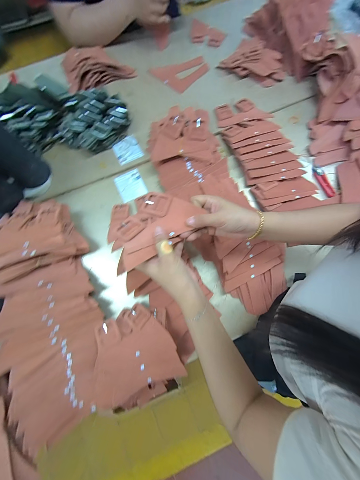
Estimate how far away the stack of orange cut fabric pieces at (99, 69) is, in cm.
56.9
